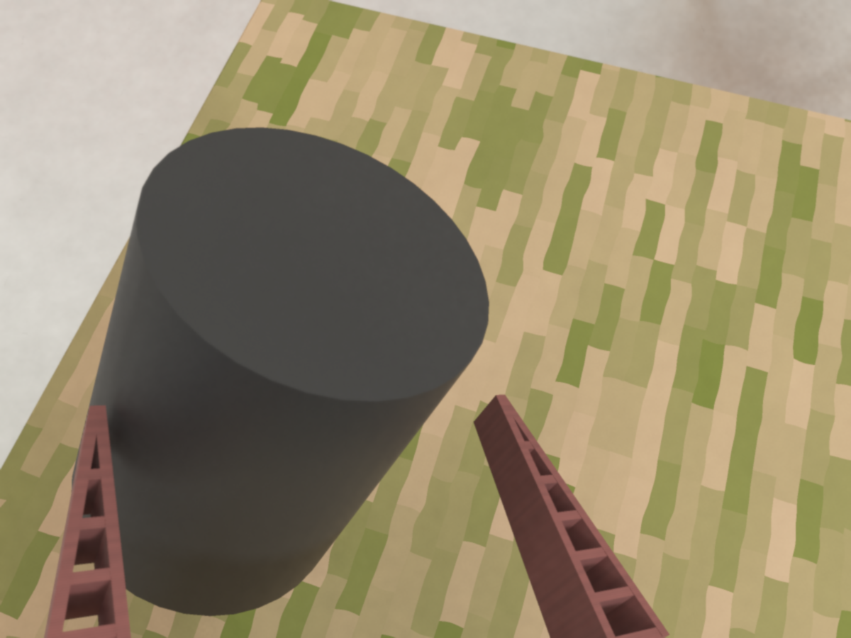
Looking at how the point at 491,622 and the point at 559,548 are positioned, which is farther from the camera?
the point at 491,622

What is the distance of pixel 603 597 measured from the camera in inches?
7.75

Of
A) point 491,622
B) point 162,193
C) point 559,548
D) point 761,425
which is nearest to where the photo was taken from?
point 162,193

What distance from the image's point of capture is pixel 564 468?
0.310 m

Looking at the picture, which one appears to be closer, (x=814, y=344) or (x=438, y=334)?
(x=438, y=334)

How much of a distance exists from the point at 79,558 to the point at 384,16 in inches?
12.74

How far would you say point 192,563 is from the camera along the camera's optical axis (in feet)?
0.636

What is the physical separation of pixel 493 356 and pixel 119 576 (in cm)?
20.0

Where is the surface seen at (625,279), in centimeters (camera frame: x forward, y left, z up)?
(34.5, -8.5, 1.7)

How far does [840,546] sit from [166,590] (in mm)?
237

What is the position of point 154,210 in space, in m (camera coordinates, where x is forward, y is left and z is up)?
(0.157, 0.053, 0.021)

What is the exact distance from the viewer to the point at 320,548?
0.210 meters

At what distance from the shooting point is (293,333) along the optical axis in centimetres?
15.2

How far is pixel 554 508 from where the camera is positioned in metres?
0.210

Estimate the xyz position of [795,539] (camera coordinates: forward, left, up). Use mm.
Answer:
(298, -136, -81)

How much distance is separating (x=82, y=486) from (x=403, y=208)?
0.303ft

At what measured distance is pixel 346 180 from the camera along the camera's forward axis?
189 mm

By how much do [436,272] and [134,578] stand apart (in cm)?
11.1

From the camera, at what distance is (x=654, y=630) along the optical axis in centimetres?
19.6

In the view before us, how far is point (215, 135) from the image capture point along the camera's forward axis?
18.0cm

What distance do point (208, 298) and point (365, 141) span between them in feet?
0.798

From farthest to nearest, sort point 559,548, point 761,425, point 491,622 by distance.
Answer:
point 761,425, point 491,622, point 559,548
